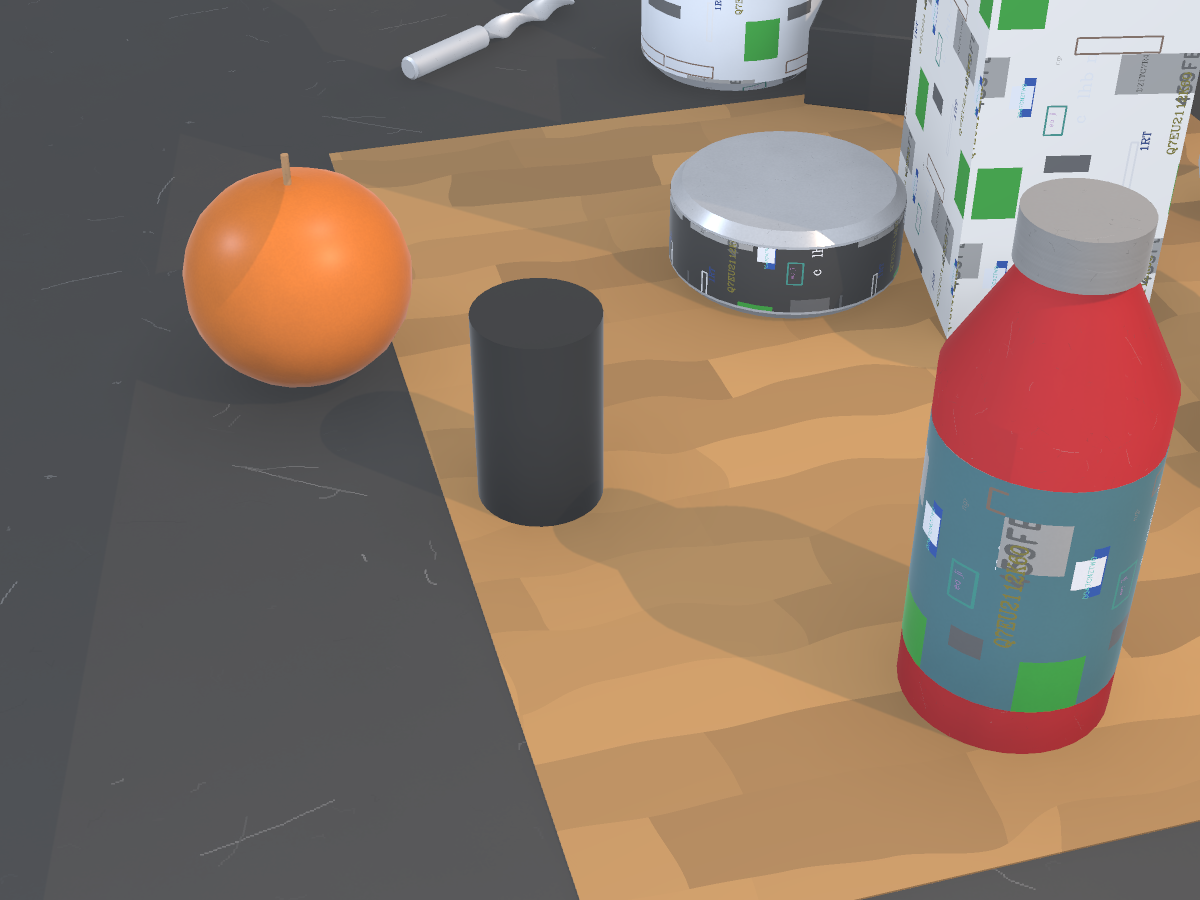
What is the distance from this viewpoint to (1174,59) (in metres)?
0.547

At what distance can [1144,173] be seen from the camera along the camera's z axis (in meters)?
0.571

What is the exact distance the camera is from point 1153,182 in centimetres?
57.3

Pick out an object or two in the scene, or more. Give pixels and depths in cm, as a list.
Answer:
- can [786, 224]: 60.0 cm

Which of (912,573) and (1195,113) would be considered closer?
(912,573)

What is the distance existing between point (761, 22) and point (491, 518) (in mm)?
316

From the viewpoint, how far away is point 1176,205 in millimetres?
684

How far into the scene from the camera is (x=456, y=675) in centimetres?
47.3

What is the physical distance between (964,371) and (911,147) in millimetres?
266

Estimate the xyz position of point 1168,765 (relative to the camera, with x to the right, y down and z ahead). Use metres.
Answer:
(0.145, 0.080, 0.445)

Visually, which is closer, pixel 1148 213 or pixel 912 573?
pixel 1148 213

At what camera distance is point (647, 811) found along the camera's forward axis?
433mm

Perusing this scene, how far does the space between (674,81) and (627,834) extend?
43.7cm

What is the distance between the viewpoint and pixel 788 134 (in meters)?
0.656

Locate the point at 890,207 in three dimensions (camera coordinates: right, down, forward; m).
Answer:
(0.102, -0.085, 0.612)

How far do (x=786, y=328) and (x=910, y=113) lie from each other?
0.104m

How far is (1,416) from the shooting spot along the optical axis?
1.872ft

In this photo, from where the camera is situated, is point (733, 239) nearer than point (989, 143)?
No
